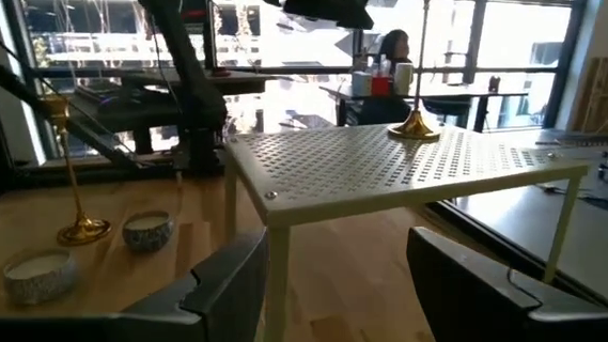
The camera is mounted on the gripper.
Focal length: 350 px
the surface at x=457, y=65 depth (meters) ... 3.64
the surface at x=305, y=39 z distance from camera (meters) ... 3.21
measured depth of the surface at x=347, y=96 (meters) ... 2.56
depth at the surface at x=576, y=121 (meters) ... 4.26
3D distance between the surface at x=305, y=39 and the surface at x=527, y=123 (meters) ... 2.90
